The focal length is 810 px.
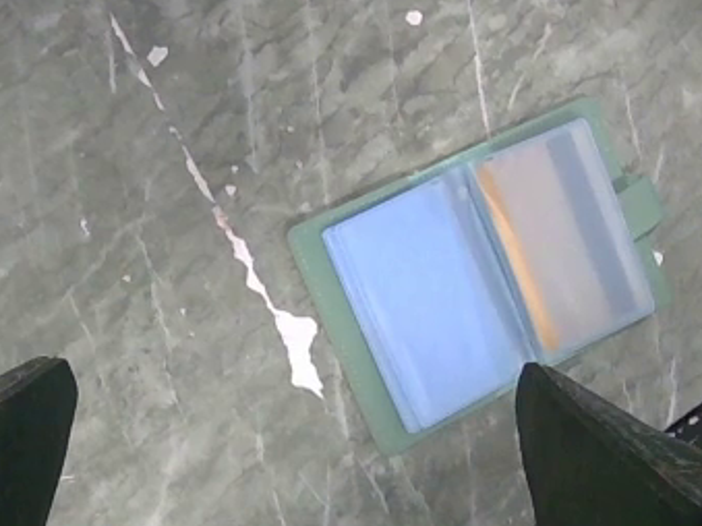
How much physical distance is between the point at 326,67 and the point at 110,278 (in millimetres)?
125

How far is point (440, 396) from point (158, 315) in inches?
4.74

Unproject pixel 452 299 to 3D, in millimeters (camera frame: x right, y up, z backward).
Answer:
(42, -15, -341)

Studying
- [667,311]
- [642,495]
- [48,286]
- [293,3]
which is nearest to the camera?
[642,495]

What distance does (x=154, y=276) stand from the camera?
12.46 inches

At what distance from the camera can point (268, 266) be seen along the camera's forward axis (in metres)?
0.331

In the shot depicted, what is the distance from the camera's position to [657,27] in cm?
39.4

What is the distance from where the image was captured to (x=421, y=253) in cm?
33.8

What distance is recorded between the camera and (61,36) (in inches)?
12.21

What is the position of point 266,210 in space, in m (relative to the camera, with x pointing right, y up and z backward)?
(-0.035, 0.021, -0.332)

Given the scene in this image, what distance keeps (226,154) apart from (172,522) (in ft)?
0.486

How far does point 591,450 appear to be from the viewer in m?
0.118

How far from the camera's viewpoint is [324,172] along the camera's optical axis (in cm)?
34.0

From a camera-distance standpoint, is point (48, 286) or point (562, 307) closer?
point (48, 286)

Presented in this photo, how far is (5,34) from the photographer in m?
0.304

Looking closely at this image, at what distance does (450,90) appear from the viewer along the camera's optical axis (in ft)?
1.179

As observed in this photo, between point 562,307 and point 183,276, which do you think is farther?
point 562,307

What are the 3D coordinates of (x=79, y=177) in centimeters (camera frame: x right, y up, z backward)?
(-10.5, 3.3, -31.0)

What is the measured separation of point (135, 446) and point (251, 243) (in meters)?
0.092

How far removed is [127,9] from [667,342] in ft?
0.932

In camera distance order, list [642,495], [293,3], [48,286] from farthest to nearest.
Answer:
[293,3]
[48,286]
[642,495]

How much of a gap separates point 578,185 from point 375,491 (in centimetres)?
15.8

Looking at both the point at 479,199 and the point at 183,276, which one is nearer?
the point at 183,276
